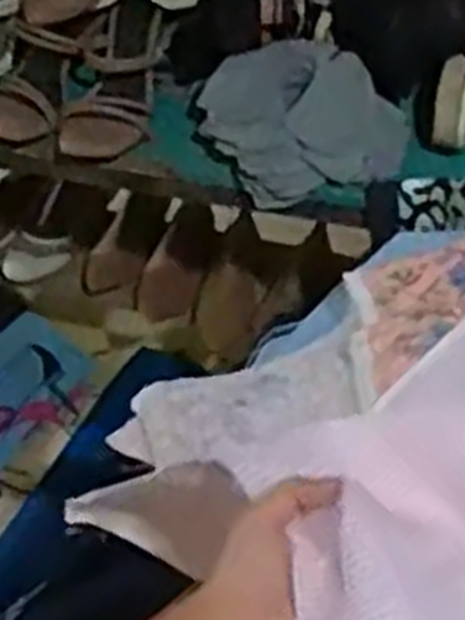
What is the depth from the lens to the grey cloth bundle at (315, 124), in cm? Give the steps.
Edge pixels: (196, 130), (410, 130)
Real size across the line of sight ~ 21.4 cm
Apparent size = 410 - 196 = 214 px
Focal length ~ 1120 px
Distance = focal length * real size / apparent size = 1120 * 21.4 / 214 = 112.0 cm
